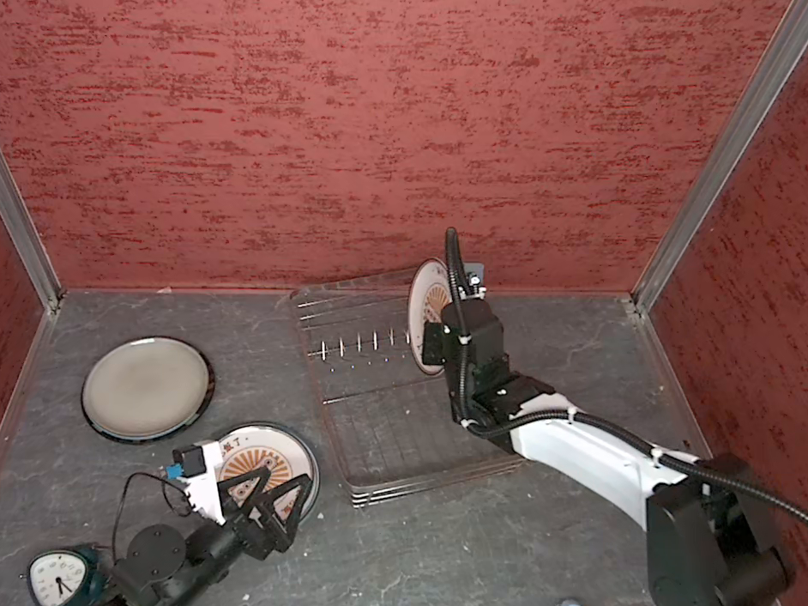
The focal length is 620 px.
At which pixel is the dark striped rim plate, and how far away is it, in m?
(141, 390), 1.055 m
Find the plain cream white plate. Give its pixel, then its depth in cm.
(143, 389), 105.7 cm
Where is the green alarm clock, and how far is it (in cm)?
(66, 583), 83.2 cm
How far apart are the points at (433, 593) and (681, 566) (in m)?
0.44
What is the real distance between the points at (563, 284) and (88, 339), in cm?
95.8
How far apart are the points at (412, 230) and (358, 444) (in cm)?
41.9
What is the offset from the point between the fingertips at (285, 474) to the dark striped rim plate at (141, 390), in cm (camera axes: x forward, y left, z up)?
28.8, 26.0, 8.7
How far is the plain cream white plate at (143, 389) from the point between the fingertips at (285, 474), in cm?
39.7
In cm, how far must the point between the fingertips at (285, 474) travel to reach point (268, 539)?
9.4
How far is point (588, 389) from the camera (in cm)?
110.8
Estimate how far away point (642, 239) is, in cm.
119.1
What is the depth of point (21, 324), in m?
1.18
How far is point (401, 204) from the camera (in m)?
1.11
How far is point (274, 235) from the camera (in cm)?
116.9
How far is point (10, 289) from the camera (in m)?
1.15
